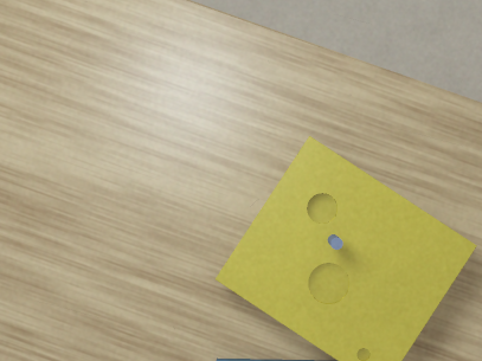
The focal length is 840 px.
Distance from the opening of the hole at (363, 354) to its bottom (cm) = 0.5
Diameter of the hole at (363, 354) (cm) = 1.2
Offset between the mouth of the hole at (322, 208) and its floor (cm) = 1.1
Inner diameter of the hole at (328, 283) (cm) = 3.8
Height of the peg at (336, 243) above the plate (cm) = 5.6
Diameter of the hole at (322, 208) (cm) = 2.9
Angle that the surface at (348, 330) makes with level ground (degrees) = 0
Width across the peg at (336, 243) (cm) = 1.0
